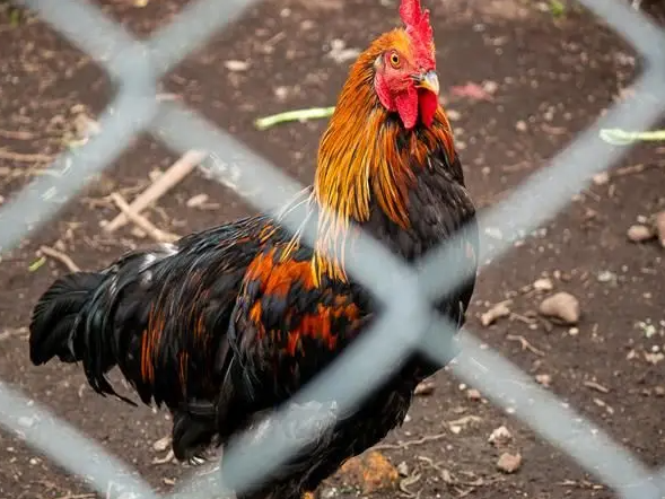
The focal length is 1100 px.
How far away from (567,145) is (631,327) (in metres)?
0.97

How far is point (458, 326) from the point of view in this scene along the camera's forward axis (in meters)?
2.50

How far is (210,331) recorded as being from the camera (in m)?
2.45

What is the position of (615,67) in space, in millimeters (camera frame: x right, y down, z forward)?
(1141, -734, 4459)

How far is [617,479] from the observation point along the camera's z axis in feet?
9.42

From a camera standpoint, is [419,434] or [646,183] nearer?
[419,434]

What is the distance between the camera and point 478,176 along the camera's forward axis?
3.94 m

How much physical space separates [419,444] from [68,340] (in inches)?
39.3

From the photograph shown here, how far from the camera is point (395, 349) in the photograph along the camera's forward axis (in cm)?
236

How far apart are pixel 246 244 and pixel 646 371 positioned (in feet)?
4.45

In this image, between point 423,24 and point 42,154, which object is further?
point 42,154

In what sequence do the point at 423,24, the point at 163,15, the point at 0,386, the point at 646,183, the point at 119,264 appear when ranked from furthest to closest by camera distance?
the point at 163,15 > the point at 646,183 > the point at 0,386 > the point at 119,264 > the point at 423,24

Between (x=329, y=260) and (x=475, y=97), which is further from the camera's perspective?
(x=475, y=97)

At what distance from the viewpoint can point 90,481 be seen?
9.59 feet

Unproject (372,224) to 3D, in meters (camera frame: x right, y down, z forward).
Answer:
(0.08, -0.05, 2.29)

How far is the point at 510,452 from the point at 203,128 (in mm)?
1835

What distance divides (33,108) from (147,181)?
0.68 meters

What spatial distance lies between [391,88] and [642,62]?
259 cm

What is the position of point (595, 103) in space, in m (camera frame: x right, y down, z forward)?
(1.01, -0.56, 4.25)

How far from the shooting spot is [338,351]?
2340 mm

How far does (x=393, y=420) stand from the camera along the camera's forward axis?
8.34 feet

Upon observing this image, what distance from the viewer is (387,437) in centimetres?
303

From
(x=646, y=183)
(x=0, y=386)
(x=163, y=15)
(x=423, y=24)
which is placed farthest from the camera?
(x=163, y=15)
